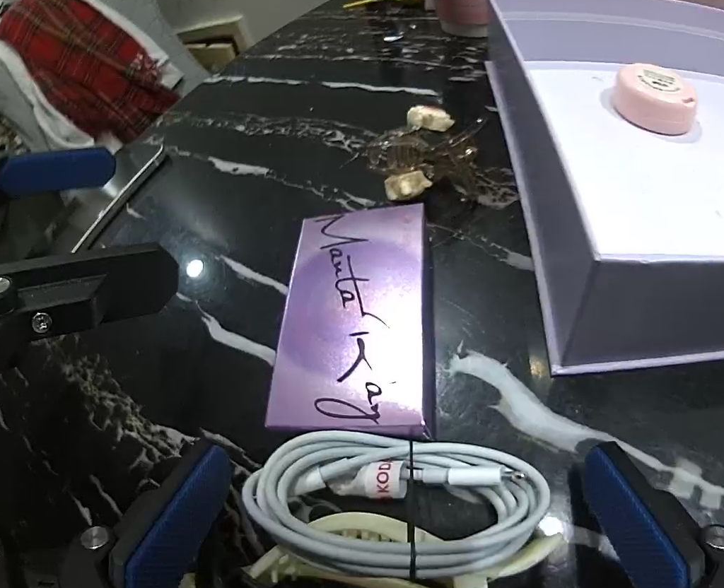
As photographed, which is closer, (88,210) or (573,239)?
(573,239)

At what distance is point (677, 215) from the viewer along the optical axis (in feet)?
0.498

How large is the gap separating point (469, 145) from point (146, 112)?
83.5 cm

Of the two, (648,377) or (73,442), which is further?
(73,442)

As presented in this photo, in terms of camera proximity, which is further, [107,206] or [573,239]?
[107,206]

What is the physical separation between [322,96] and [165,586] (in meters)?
0.283

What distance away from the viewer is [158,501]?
0.264 feet

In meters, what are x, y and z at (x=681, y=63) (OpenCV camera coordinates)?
(0.218, -0.169, 0.213)

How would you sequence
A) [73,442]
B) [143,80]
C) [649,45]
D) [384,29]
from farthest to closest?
[143,80]
[384,29]
[649,45]
[73,442]

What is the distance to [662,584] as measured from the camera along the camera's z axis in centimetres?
5.4

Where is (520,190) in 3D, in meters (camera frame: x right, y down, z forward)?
(0.069, -0.046, 0.179)

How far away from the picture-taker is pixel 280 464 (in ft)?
0.368

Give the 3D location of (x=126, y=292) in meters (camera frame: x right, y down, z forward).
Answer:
(-0.059, -0.001, 0.098)

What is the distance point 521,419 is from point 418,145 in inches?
4.43

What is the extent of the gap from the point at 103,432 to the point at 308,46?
0.340m

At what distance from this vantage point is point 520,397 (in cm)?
13.1

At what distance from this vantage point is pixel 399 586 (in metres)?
0.091

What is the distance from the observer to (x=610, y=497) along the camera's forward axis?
0.085 metres

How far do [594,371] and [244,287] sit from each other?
0.145 m

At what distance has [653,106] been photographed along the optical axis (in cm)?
17.3

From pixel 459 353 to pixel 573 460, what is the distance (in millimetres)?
53

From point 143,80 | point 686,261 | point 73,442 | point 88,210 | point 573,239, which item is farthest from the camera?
point 143,80

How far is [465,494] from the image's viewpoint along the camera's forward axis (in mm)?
118
